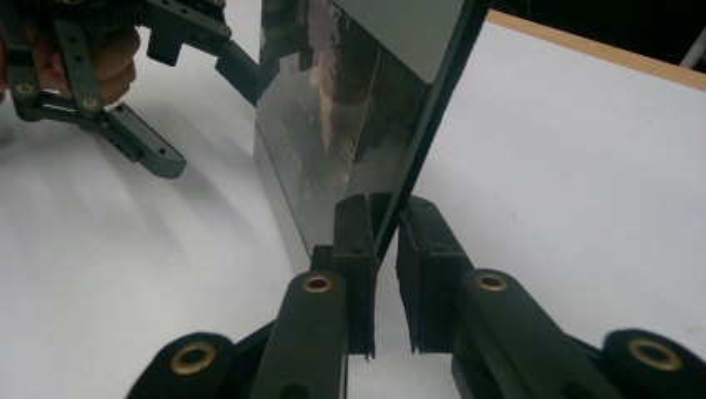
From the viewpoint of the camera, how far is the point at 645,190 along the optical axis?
0.232 metres

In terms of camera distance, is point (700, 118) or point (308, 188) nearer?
point (308, 188)

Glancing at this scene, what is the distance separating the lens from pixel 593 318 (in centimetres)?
17.3

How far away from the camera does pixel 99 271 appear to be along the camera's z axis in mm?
191

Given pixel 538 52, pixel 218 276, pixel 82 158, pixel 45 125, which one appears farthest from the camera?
pixel 538 52

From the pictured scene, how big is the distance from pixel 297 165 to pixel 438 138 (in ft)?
0.446

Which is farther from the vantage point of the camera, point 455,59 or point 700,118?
point 700,118

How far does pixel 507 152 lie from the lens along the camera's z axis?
0.851ft

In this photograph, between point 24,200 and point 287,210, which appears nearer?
point 287,210

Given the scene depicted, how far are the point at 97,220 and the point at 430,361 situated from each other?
205 mm

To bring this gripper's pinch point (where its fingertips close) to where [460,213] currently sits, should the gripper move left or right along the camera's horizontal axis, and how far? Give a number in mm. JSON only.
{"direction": "right", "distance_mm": 56}

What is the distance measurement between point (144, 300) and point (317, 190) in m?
0.109

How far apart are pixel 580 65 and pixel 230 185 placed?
34.3 centimetres

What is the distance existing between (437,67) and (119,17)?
20.7 cm

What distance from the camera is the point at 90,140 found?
26.8cm

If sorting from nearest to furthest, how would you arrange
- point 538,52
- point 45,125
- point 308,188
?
point 308,188
point 45,125
point 538,52

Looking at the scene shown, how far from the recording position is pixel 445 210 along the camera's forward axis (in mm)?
221

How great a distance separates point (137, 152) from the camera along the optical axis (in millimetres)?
175

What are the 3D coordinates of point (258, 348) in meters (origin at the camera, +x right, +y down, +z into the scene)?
(-0.016, 0.026, 0.063)

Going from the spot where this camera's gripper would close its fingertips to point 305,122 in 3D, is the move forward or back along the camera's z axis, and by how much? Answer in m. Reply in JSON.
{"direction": "forward", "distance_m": 0.042}

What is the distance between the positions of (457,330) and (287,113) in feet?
0.444

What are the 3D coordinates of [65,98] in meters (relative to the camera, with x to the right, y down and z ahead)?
(-0.131, -0.046, 0.165)

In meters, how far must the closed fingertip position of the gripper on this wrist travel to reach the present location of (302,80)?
0.075

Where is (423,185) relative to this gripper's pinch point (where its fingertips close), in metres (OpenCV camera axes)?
(0.038, -0.016, 0.123)

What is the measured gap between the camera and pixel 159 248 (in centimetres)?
20.2

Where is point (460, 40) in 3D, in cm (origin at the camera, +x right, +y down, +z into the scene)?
(1.9, -2.8, 6.3)

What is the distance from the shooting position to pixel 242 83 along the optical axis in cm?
23.9
